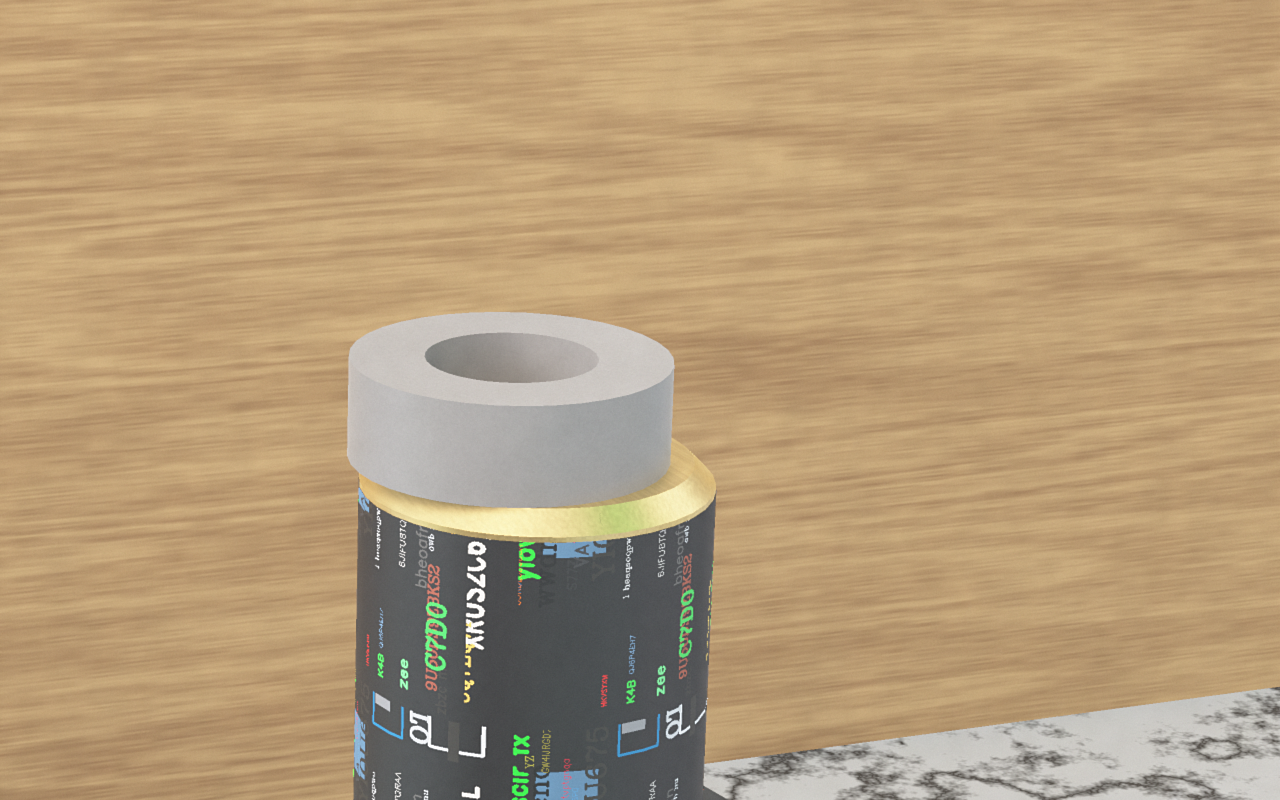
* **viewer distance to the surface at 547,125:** 3.5 m.
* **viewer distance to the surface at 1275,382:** 3.9 m.
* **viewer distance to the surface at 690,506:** 0.7 m.
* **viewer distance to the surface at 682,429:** 3.7 m.
